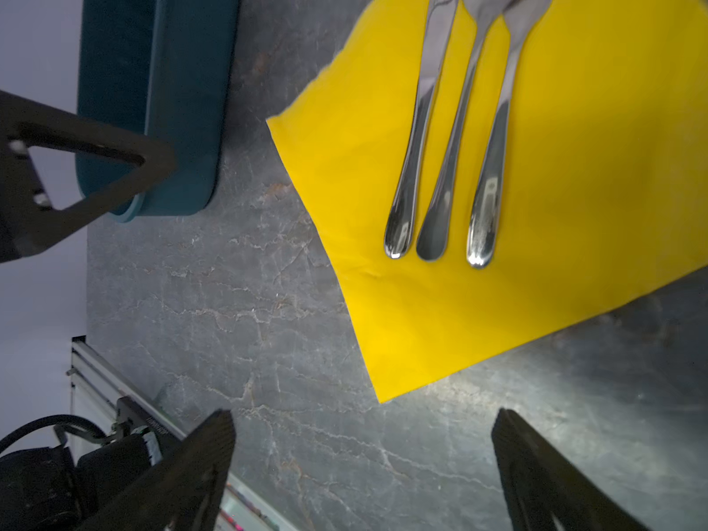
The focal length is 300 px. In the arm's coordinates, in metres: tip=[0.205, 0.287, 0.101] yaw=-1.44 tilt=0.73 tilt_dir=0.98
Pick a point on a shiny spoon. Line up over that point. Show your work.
Shiny spoon: pixel (433, 231)
Where the gripper would land: (444, 352)
Gap right in the picture ≈ -0.006 m
Gap up in the picture ≈ 0.063 m
Picture right, in the arm's axes = (cos(yaw), sin(yaw)) = (cos(-1.44), sin(-1.44)) = (0.130, -0.991)
Picture up, in the arm's axes = (-sin(yaw), cos(yaw)) = (0.991, 0.130)
Move = gap right × picture right + gap up × picture up = -0.006 × (0.130, -0.991) + 0.063 × (0.991, 0.130) = (0.062, 0.014) m
Goal = tip + move = (0.205, 0.287) + (0.062, 0.014) = (0.267, 0.301) m
Length of the move = √(0.062² + 0.014²) = 0.064 m
Lined up to begin with (within 0.02 m)? 0.064 ≥ 0.02, so no
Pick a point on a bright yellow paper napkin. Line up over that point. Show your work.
Bright yellow paper napkin: pixel (643, 186)
Where the gripper would land: (444, 352)
Gap right in the picture ≈ 0.081 m
Gap up in the picture ≈ 0.076 m
Picture right, in the arm's axes = (cos(yaw), sin(yaw)) = (cos(-1.44), sin(-1.44)) = (0.130, -0.991)
Picture up, in the arm's axes = (-sin(yaw), cos(yaw)) = (0.991, 0.130)
Move = gap right × picture right + gap up × picture up = 0.081 × (0.130, -0.991) + 0.076 × (0.991, 0.130) = (0.086, -0.070) m
Goal = tip + move = (0.205, 0.287) + (0.086, -0.070) = (0.291, 0.217) m
Length of the move = √(0.086² + (-0.070)²) = 0.111 m
Lined up to begin with (within 0.02 m)? 0.111 ≥ 0.02, so no
